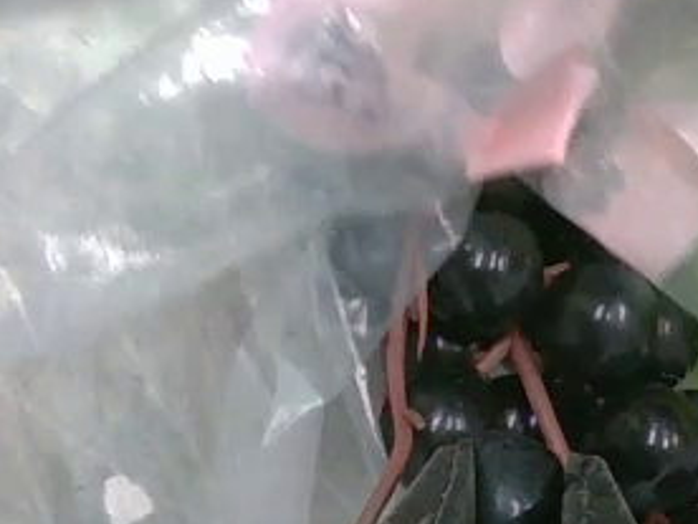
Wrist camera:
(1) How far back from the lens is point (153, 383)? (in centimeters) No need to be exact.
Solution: 22 cm
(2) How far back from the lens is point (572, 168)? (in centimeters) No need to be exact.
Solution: 17 cm
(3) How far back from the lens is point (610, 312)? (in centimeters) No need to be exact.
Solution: 17 cm
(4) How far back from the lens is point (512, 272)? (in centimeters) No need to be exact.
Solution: 17 cm
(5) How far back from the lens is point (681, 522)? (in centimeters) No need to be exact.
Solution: 15 cm
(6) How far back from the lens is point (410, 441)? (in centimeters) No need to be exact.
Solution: 16 cm
